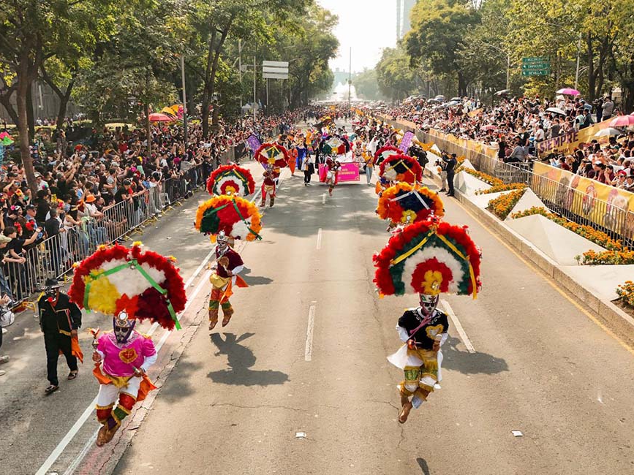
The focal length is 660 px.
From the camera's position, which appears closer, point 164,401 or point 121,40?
point 164,401

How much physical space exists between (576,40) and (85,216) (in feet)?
114

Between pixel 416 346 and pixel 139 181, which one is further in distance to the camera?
pixel 139 181

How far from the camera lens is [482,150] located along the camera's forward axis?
3183cm

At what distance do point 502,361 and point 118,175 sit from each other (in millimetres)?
15922

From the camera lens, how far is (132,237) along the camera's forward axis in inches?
794

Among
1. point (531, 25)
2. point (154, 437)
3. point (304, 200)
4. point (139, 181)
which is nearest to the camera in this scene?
point (154, 437)

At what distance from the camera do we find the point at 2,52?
1086 inches

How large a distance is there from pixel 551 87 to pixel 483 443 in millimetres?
45689

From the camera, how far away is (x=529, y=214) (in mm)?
18785

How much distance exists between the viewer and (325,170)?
32094 mm

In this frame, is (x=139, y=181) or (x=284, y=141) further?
(x=284, y=141)

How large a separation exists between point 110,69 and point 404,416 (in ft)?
78.8

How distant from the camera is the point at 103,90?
27.3 meters

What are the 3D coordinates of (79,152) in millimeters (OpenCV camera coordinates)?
(-10956, -3927, 30260)

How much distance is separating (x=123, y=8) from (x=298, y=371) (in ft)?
59.6

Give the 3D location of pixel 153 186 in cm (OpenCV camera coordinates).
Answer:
(-587, -183, 2362)

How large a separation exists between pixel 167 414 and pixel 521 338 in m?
6.13

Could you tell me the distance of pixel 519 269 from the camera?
15.9 m

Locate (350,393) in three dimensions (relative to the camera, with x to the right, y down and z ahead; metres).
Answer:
(0.48, 2.21, 9.28)

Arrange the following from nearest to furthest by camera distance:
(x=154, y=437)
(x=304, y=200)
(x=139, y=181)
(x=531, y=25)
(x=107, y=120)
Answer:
1. (x=154, y=437)
2. (x=139, y=181)
3. (x=304, y=200)
4. (x=107, y=120)
5. (x=531, y=25)

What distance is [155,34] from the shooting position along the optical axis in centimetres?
2954

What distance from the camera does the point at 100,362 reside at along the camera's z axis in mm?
8233
